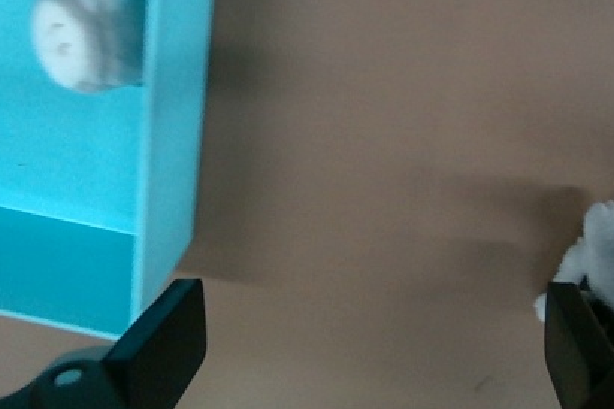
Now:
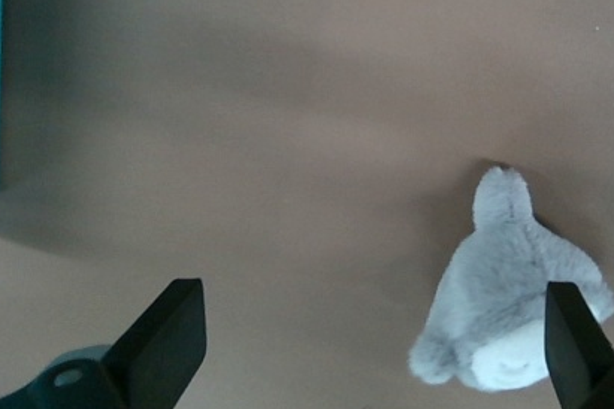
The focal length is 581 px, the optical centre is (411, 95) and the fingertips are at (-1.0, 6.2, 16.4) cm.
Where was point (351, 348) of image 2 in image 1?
[476, 330]
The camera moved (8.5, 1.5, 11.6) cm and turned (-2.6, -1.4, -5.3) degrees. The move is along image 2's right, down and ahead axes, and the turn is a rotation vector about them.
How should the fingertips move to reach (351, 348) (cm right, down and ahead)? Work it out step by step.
In image 1: (476, 330)
Lens distortion: small
Without the rotation = (476, 330) rotated by (2.6, 1.4, 5.3) degrees = (469, 306)
Shift in x = 469 - 351 = 118 px
Pixels from centre = 469 - 411 = 58 px
Depth = (focal length * move right - pixels from centre * move ahead) / shift = (581 * 8.5 - 58 * 11.6) / 118 = (4938.5 - 672.8) / 118 = 4265.7 / 118 = 36.1 cm
Right of the camera = (x - centre x) * depth / focal length = (351 - 411) * 36.1 / 581 = -3.7 cm
Down from the camera = (y - centre y) * depth / focal length = (348 - 95) * 36.1 / 581 = 15.7 cm
Offset = (right, down, depth) - fingertips = (-3.7, 15.7, 36.1) - (-1.0, 6.2, 16.4) = (-2.7, 9.5, 19.7) cm
Between the fingers? no
